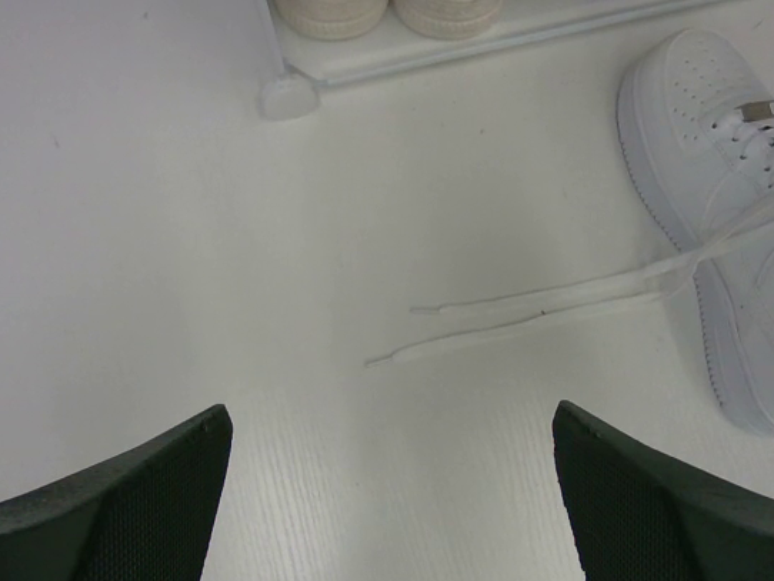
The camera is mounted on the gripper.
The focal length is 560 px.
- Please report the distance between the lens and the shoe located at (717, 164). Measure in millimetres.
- 334 mm
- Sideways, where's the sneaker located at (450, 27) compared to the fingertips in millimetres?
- right 41 mm
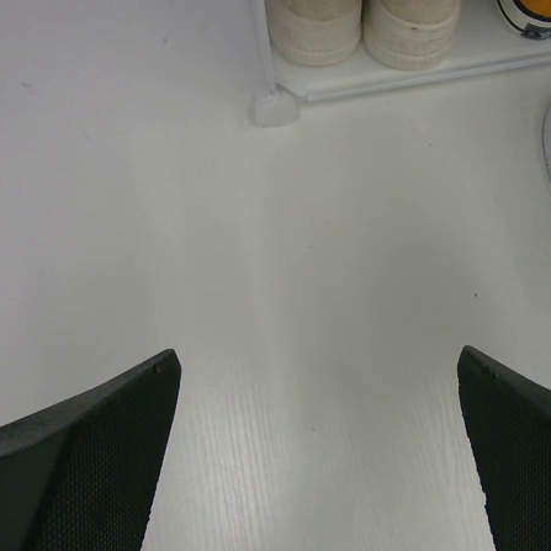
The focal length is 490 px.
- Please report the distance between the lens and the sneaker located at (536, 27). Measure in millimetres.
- 409 mm
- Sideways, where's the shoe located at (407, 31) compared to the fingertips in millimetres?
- right 72 mm
